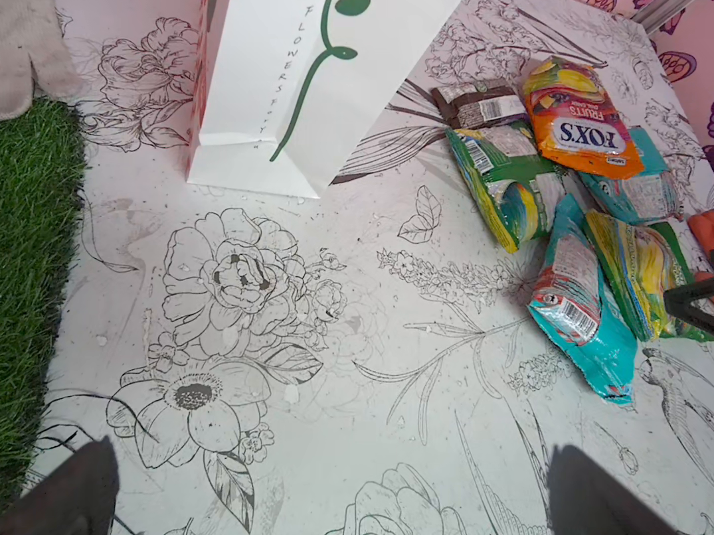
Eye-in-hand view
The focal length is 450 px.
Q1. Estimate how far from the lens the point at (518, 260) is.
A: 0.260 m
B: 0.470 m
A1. B

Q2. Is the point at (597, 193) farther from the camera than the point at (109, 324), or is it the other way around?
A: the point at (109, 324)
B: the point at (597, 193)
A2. B

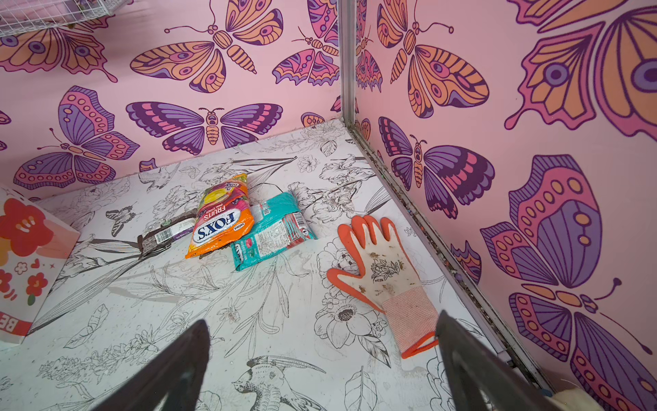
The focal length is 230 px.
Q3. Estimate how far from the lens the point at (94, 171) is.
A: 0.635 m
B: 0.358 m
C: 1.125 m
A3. A

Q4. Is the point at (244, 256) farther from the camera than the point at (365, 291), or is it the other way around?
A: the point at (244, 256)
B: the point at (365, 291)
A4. A

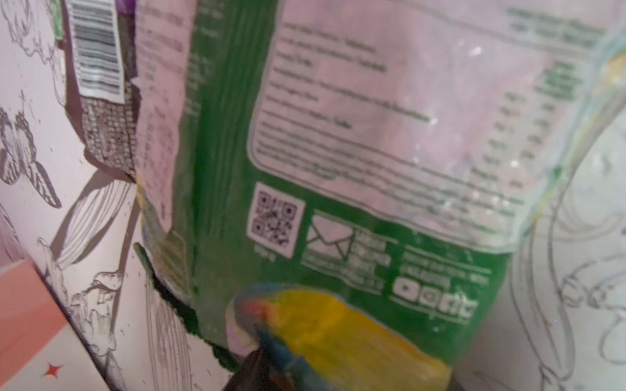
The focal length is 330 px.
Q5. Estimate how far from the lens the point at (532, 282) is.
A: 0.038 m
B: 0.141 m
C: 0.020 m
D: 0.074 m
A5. D

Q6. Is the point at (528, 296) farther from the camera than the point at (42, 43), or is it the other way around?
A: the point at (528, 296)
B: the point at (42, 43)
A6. B

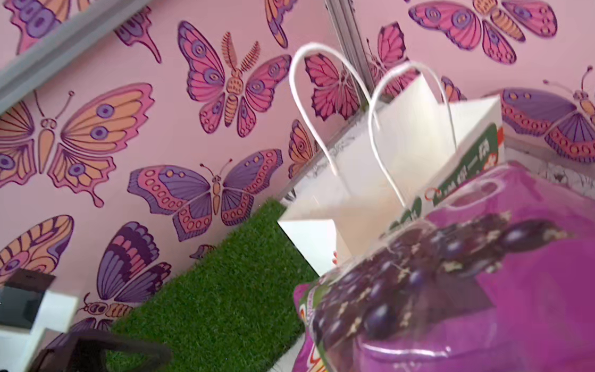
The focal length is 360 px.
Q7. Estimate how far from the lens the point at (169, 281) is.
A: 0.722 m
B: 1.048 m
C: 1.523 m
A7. A

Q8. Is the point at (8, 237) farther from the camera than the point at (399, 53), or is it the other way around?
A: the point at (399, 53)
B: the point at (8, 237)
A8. A

